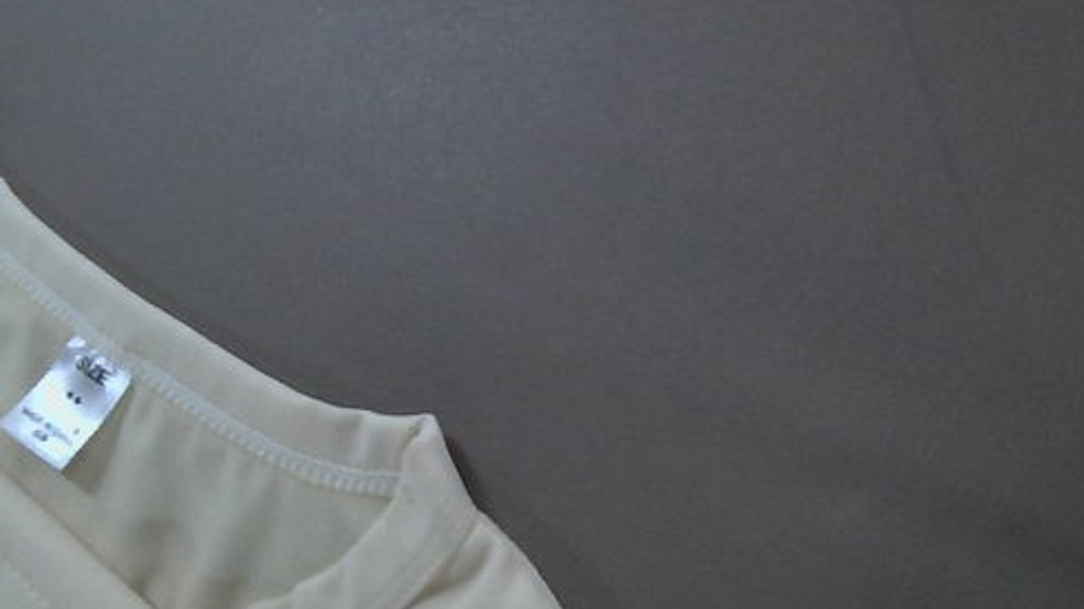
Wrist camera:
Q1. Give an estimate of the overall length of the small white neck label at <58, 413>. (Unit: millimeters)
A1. About 27 millimeters.

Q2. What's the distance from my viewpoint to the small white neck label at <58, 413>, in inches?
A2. About 9 inches.

